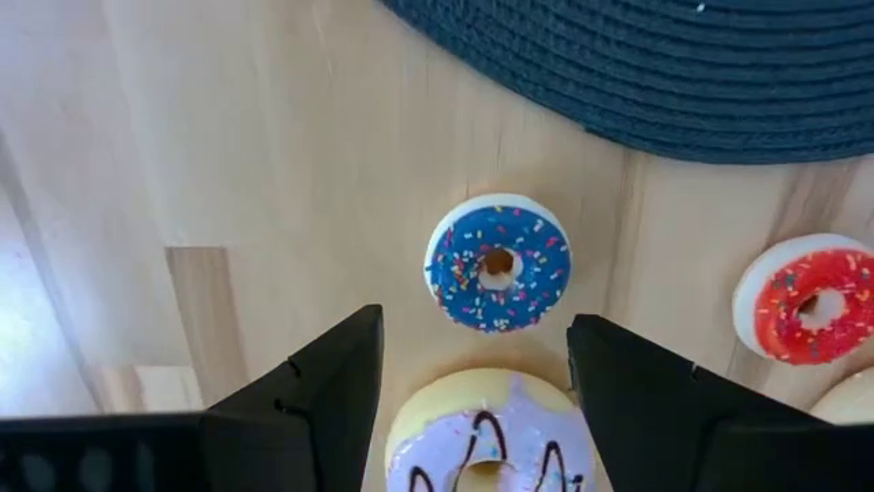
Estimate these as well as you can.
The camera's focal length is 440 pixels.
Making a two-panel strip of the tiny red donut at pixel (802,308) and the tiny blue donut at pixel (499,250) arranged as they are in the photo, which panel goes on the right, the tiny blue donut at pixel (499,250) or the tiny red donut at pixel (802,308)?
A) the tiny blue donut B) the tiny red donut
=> B
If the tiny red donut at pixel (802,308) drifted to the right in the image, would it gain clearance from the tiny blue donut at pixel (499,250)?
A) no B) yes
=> B
